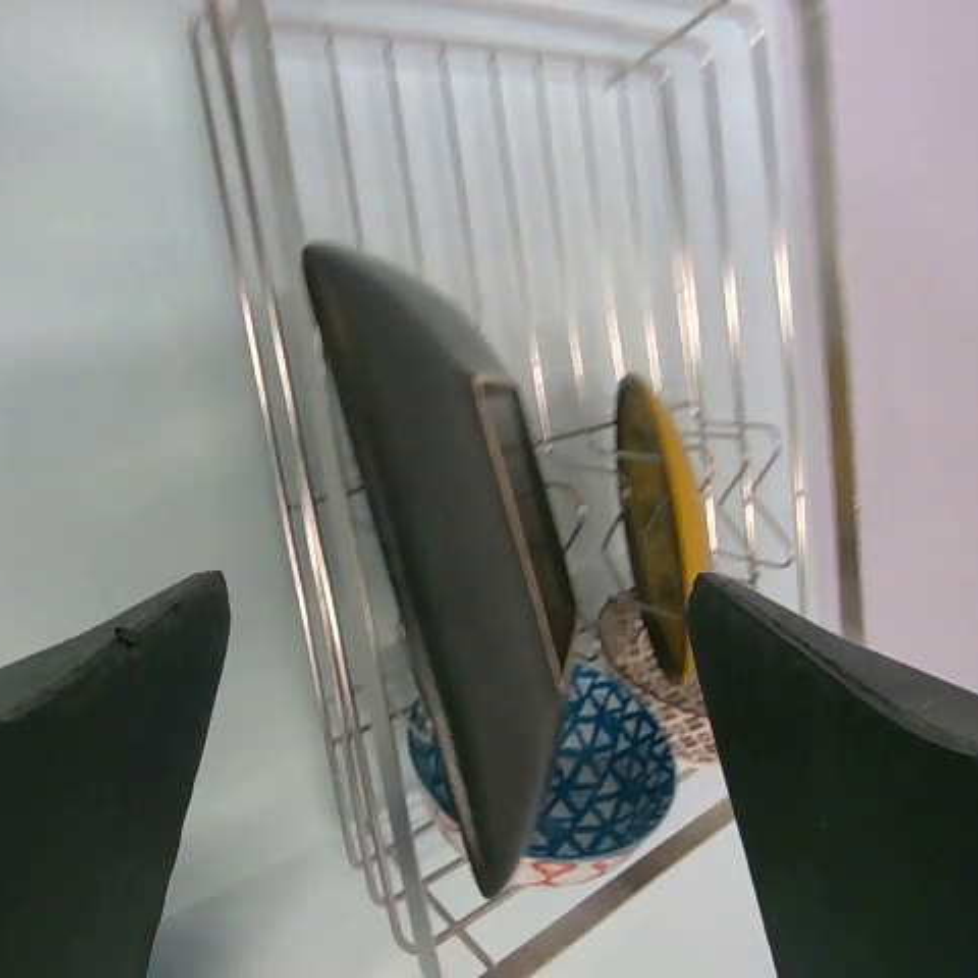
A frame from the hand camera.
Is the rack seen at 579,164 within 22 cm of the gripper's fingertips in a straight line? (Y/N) N.
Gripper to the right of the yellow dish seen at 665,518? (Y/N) N.
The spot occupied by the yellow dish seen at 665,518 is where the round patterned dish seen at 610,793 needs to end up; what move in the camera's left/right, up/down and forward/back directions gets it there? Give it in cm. 2.5 cm right / 12.1 cm up / 0.5 cm forward.
